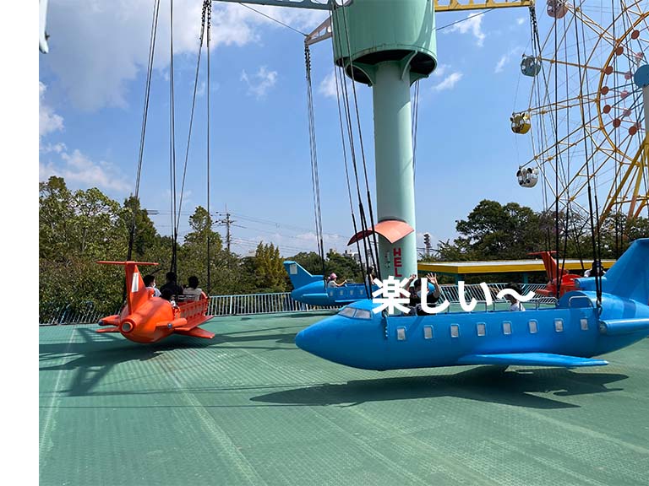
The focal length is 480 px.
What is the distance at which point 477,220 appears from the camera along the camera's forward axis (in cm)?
5148

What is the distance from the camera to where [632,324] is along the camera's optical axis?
897 cm

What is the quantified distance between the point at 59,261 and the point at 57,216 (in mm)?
3333

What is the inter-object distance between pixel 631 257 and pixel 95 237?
32591 millimetres

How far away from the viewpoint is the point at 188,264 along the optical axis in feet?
112

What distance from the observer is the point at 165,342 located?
1527cm

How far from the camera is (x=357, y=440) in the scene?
618cm

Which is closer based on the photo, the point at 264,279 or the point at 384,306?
the point at 384,306

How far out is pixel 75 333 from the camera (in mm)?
17847

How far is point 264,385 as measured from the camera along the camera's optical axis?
9.53 m

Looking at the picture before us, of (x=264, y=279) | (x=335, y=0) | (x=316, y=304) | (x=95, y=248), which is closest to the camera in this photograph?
(x=335, y=0)

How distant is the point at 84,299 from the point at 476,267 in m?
20.3

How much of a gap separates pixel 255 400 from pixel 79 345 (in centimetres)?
912

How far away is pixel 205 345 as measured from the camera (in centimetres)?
1453

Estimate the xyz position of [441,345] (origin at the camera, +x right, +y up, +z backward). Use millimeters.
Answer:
(2156, -1894, -8649)

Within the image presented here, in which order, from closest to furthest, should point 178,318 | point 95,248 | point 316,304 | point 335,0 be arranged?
point 335,0
point 178,318
point 316,304
point 95,248

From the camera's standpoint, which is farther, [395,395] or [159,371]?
[159,371]

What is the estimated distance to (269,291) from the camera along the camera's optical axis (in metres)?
35.0

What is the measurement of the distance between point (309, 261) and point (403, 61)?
43.1 metres

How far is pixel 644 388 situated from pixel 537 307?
94.6 inches

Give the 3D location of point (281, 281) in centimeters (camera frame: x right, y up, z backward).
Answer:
(-415, -378, -4731)

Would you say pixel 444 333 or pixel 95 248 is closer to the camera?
pixel 444 333

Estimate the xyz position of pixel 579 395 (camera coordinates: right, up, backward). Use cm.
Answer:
(449, -269, -808)
